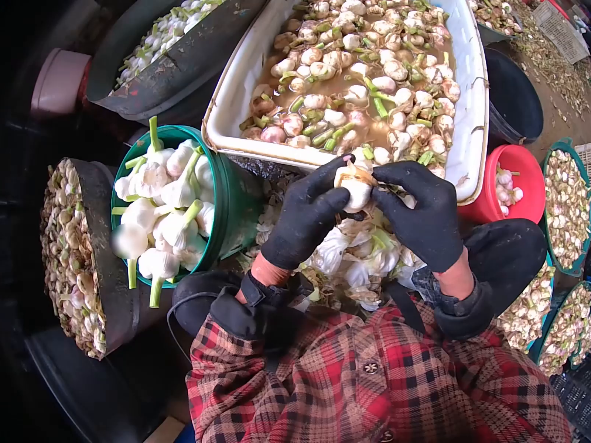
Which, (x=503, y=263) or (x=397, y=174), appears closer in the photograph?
(x=397, y=174)

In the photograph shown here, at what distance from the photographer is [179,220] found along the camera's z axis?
0.323 metres

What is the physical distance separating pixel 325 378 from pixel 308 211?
0.193m

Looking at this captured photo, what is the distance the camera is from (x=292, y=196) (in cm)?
24.9

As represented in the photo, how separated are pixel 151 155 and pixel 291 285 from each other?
13.39 inches

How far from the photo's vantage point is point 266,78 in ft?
1.467

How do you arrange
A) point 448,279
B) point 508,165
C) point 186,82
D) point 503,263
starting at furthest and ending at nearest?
point 508,165
point 186,82
point 503,263
point 448,279

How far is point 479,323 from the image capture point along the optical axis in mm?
191

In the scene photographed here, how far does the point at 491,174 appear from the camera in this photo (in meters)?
0.388

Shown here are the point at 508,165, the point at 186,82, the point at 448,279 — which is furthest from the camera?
the point at 508,165

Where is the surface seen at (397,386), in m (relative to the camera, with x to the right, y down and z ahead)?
(0.093, 0.164, 0.163)

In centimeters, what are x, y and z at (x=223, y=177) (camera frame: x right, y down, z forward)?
(-12.1, -7.2, 36.3)

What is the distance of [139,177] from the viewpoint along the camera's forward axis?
0.306 m

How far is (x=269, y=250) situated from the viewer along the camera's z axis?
253 millimetres

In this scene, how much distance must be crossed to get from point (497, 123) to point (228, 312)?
644mm

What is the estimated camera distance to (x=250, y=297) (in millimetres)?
253

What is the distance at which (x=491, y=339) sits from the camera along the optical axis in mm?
175

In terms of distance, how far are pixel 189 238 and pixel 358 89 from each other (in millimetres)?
430

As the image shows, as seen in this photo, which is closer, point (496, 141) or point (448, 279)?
point (448, 279)

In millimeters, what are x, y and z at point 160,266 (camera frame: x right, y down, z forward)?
(-227, 70, 325)

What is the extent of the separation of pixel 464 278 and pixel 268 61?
573 mm

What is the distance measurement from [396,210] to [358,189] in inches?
1.73
